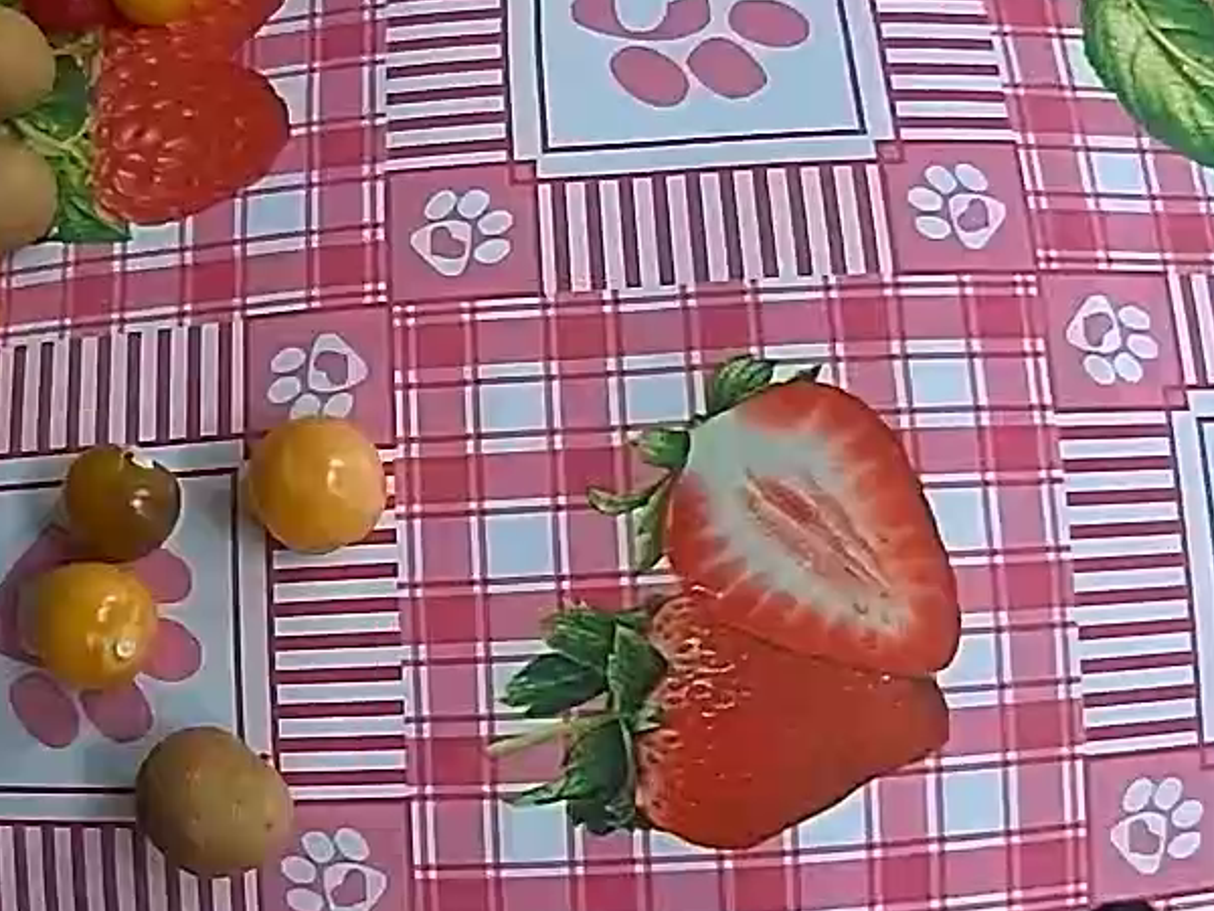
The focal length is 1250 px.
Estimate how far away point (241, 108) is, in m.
0.249
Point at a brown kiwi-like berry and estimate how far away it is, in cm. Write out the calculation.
Pixel: (211, 798)
Edge pixels: (202, 725), (224, 878)
Span in the image = √((224 − 202)² + (878 − 725)²) = 155 px
True span ≈ 2.7 cm
Distance from the camera = focal length × true span / span in the image = 1250 × 2.7 / 155 = 21.8 cm
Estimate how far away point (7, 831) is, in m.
0.233
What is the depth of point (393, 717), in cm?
22.9
